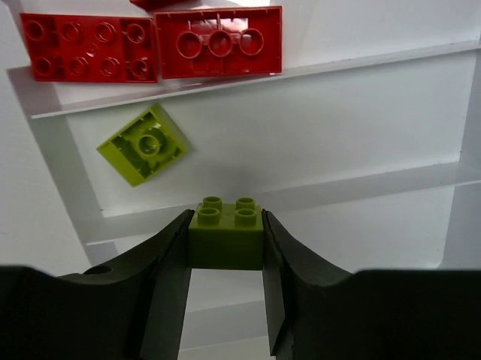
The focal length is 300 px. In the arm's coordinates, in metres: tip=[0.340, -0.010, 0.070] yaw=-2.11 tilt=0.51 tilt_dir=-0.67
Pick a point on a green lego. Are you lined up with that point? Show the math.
Green lego: at (226, 232)
Where the gripper would land: (228, 217)
Error right in the picture ≈ -0.001 m
Error up in the picture ≈ 0.008 m (as if seen from straight overhead; perspective puts the point's pixel below the landing spot)
Picture right, in the arm's axes = (cos(yaw), sin(yaw)) = (cos(-2.11), sin(-2.11)) = (-0.513, -0.858)
Picture up, in the arm's axes = (-sin(yaw), cos(yaw)) = (0.858, -0.513)
Move = error right × picture right + error up × picture up = -0.001 × (-0.513, -0.858) + 0.008 × (0.858, -0.513) = (0.007, -0.003) m
New position = tip + move = (0.340, -0.010) + (0.007, -0.003) = (0.347, -0.013) m
Distance to move = √(0.007² + (-0.003)²) = 0.008 m
Lined up (within 0.02 m)? 0.008 < 0.02, so yes
